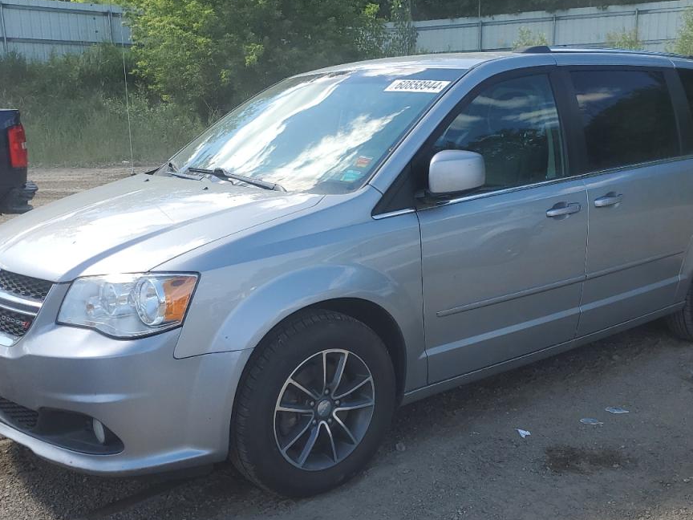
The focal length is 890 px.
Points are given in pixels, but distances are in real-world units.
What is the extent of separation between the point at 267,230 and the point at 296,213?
0.20m

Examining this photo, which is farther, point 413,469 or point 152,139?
point 152,139

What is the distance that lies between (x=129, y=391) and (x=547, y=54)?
9.90 feet

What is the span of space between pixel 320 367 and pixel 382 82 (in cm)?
173

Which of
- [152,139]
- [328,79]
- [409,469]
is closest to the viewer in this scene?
[409,469]

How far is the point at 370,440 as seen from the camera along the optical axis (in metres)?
3.98

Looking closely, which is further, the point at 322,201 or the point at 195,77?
the point at 195,77

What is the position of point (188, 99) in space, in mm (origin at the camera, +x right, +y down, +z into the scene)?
(-4034, -4096, 23145)

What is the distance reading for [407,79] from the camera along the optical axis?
4678 mm

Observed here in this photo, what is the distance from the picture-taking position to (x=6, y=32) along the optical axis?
26.0 m

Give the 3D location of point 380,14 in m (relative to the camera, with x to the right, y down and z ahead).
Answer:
(1.46, -10.39, 38.15)

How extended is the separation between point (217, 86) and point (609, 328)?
18.9m

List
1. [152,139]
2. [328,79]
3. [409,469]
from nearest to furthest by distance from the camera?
1. [409,469]
2. [328,79]
3. [152,139]

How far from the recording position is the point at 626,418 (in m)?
4.68

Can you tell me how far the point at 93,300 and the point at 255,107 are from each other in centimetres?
215

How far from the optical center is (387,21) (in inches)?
1124

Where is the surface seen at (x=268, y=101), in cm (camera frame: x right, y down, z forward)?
(-46, -93, 530)

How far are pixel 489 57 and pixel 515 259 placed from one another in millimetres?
1128

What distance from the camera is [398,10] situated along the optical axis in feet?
91.1

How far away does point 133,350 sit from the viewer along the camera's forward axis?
338 cm

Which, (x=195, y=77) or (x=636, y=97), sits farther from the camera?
(x=195, y=77)

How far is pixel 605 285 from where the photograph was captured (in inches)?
198

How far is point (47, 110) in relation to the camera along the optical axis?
2315 cm
